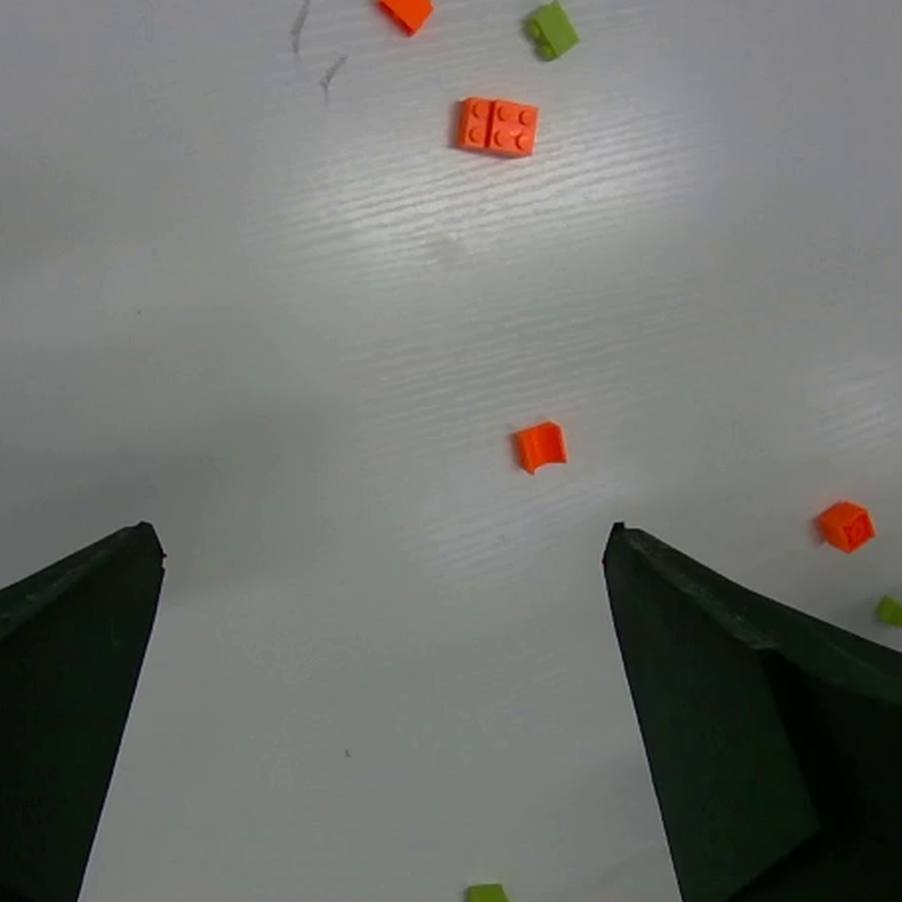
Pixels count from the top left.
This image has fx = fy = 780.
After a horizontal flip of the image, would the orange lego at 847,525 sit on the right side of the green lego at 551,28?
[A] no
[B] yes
[A]
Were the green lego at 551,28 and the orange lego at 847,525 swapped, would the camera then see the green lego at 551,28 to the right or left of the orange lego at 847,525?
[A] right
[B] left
[A]
